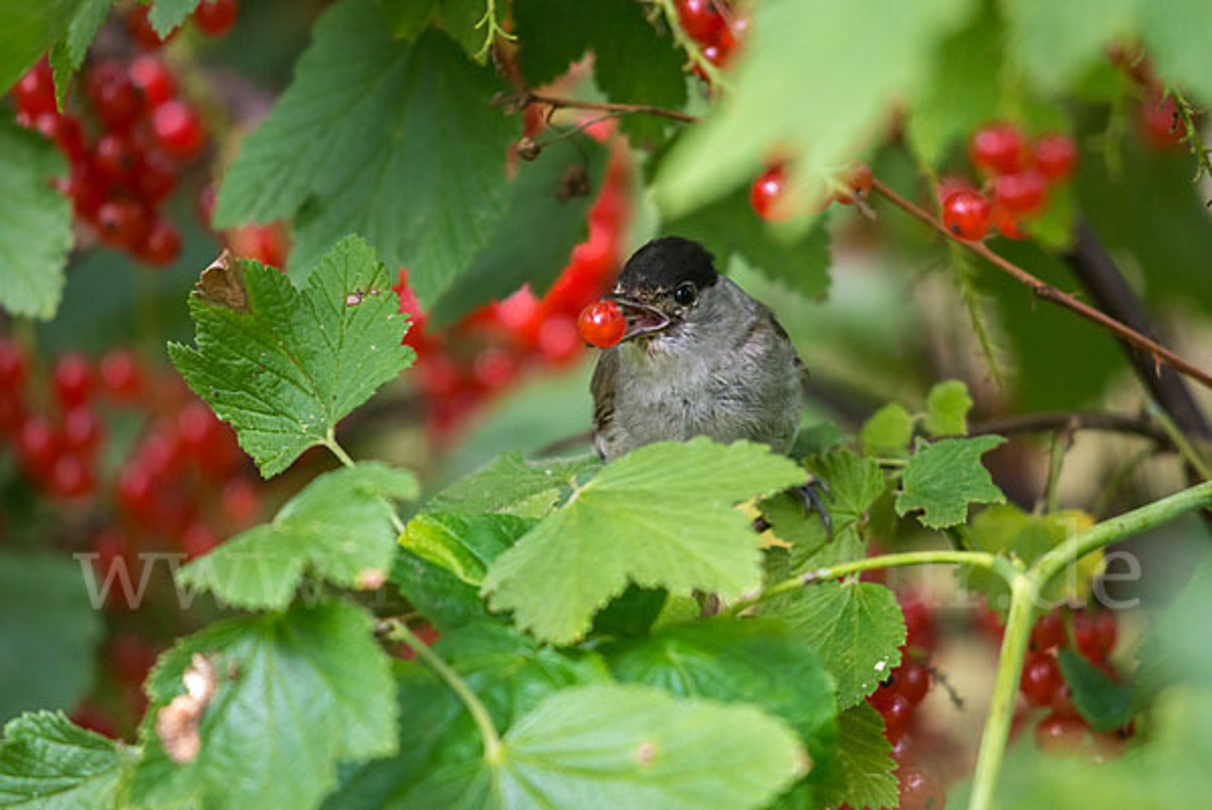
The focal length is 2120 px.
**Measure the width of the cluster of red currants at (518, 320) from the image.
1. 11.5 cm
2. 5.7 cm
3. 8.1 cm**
2

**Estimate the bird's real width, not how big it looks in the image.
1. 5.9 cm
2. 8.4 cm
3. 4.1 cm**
1

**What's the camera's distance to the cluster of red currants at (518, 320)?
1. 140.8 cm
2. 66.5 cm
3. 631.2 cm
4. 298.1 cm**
2

